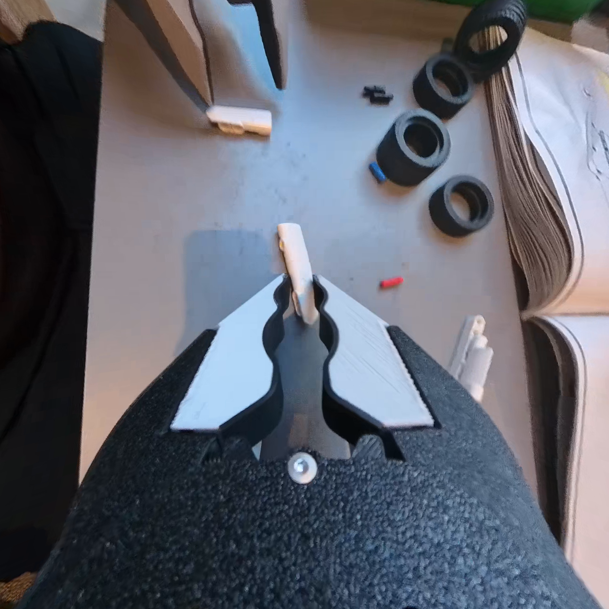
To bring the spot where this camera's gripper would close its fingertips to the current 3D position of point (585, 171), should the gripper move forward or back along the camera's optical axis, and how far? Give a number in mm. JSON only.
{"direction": "forward", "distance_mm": 25}

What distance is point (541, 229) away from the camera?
17.6cm

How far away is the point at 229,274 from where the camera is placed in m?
0.148

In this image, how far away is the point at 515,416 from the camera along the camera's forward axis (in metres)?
0.177

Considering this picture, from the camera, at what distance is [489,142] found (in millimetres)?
208

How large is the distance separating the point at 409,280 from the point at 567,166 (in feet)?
0.443

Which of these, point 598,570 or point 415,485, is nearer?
point 415,485

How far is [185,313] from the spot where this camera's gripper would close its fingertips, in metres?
0.069

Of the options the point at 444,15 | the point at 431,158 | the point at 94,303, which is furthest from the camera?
the point at 444,15

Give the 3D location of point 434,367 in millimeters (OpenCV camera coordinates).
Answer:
(40, 20, 80)

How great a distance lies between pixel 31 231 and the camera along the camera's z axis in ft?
0.635

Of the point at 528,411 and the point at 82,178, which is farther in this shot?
the point at 82,178

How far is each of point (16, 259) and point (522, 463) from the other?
38.0 centimetres

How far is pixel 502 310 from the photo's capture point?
188 mm

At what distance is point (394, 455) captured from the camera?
0.200 feet

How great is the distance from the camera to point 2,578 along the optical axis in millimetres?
179

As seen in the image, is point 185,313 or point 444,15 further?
point 444,15

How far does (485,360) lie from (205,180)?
0.199m

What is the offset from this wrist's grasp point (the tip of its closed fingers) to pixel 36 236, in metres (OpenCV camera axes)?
(-0.206, -0.038, 0.044)

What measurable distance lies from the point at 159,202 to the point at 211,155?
0.142 feet

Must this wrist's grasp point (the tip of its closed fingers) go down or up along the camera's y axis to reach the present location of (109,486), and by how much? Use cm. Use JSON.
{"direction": "down", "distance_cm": 5.1}

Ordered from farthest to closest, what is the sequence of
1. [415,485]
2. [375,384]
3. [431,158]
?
[431,158], [375,384], [415,485]

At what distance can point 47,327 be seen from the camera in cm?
20.2

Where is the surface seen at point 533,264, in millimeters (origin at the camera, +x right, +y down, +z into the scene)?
(162, -28, 181)

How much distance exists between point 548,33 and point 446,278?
283 mm

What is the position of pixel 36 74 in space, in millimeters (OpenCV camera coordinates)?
(-238, -204, 226)

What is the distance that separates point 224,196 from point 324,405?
0.441 feet
